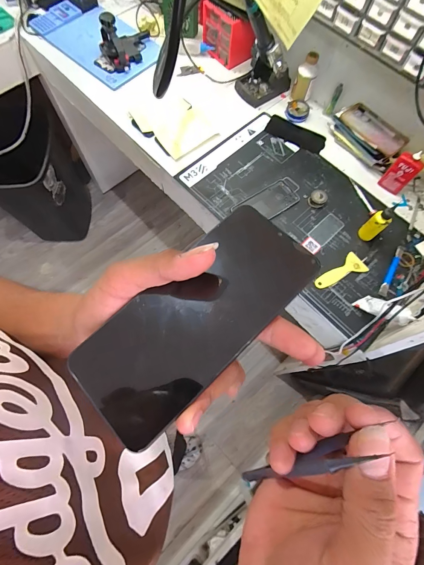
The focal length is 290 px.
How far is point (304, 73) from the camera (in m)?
0.748
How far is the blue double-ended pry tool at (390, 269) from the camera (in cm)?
64.5
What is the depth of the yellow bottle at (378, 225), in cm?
64.3
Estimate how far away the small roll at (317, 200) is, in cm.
70.4
